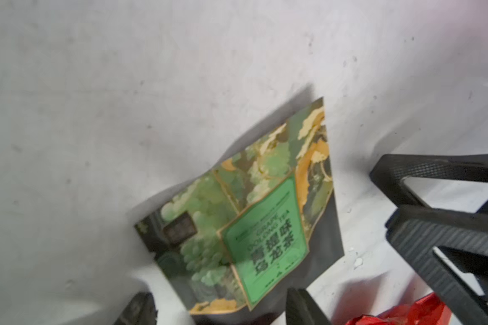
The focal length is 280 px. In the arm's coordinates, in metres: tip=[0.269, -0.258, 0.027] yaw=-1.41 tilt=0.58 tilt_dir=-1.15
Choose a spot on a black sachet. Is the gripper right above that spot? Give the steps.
Black sachet: at (245, 237)
Going straight down, the gripper lands at: (199, 283)
Gap right in the image ≈ 0.020 m
Gap up in the image ≈ 0.011 m
Image right, in the arm's axes = (cos(yaw), sin(yaw)) = (cos(-1.41), sin(-1.41)) = (0.160, -0.987)
Image up, in the arm's axes = (-sin(yaw), cos(yaw)) = (0.987, 0.160)
Move = gap right × image right + gap up × image up = 0.020 × (0.160, -0.987) + 0.011 × (0.987, 0.160) = (0.014, -0.018) m
Goal = tip + move = (0.269, -0.258) + (0.014, -0.018) = (0.283, -0.276) m
Distance to move = √(0.014² + (-0.018)²) = 0.023 m
Lined up (within 0.02 m)? 0.023 ≥ 0.02, so no
